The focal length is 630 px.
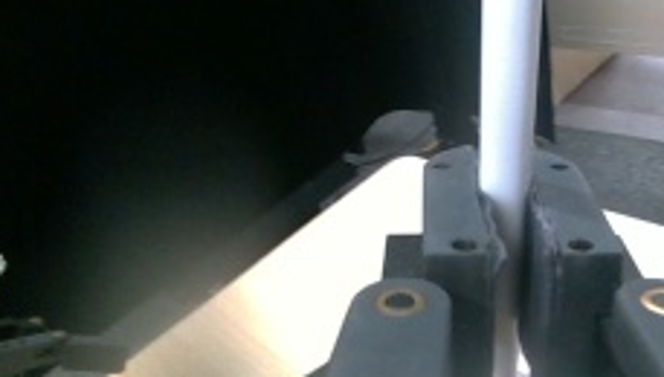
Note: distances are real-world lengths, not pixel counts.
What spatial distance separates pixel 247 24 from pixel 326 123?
373 millimetres

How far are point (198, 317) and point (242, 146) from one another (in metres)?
1.036

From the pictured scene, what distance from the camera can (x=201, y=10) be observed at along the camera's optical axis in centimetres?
144.2

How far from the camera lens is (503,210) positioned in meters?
0.089

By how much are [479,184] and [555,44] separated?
1868mm

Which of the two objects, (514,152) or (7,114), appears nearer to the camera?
(514,152)

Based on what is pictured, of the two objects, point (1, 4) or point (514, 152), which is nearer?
point (514, 152)

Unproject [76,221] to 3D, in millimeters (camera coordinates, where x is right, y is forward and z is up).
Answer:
(-510, 1391, -66)

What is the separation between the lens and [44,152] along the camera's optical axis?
51.52 inches

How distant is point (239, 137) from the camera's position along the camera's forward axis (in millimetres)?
1596

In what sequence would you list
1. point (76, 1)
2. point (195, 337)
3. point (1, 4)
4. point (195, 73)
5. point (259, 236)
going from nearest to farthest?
point (195, 337) → point (1, 4) → point (76, 1) → point (195, 73) → point (259, 236)

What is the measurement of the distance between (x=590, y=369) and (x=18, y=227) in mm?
1387

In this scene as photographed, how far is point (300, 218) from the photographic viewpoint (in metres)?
1.797

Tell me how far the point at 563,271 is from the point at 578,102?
2044 mm

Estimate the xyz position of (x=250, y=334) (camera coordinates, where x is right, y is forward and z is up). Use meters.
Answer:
(-0.065, 0.558, -0.124)

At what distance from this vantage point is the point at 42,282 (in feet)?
4.522

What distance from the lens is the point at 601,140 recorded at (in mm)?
1733

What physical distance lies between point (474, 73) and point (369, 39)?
0.343 meters

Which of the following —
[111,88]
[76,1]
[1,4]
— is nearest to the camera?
[1,4]

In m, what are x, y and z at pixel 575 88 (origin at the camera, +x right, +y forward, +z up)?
(0.827, 2.025, 0.340)

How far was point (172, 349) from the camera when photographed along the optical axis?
1.901 feet

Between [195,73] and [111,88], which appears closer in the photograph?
[111,88]

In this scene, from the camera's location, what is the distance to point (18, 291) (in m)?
1.352
